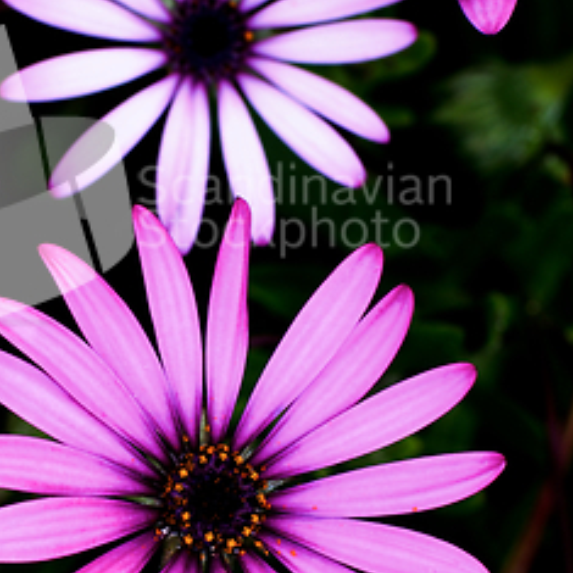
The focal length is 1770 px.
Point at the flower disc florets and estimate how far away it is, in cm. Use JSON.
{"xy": [213, 501], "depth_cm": 19.4}
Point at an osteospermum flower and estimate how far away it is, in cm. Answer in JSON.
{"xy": [213, 486], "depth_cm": 19.5}
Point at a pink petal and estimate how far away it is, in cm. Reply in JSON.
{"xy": [227, 323], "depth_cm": 18.2}
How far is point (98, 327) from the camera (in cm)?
17.9
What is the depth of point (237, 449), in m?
0.197
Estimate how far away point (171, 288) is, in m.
0.180
